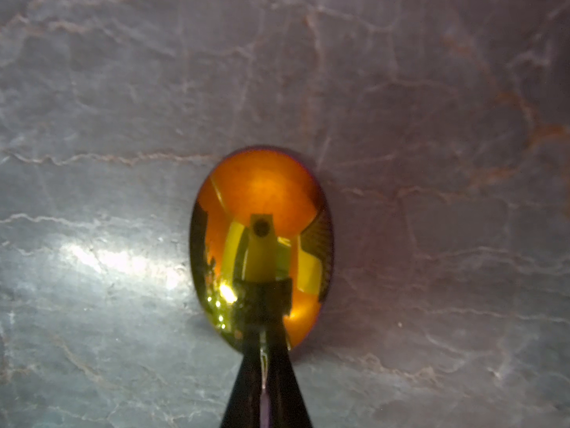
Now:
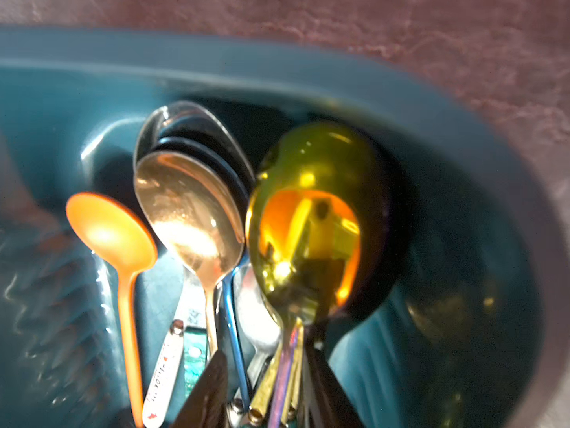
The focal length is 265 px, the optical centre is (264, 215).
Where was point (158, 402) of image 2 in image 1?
out of view
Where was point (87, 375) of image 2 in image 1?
out of view
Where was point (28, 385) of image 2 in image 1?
out of view
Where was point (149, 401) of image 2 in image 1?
out of view
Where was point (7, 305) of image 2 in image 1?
out of view
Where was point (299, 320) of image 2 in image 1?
moved
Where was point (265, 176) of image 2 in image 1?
moved
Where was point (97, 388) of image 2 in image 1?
out of view
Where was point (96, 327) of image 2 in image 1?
out of view
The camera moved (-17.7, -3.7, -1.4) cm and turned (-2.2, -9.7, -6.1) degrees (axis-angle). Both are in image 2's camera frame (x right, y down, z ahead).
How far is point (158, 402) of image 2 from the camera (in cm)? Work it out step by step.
In image 1: out of view, so can't triangulate
Depth by eye: about 15.5 cm
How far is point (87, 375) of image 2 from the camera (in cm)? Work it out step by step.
In image 1: out of view, so can't triangulate
Depth by eye: about 14.9 cm
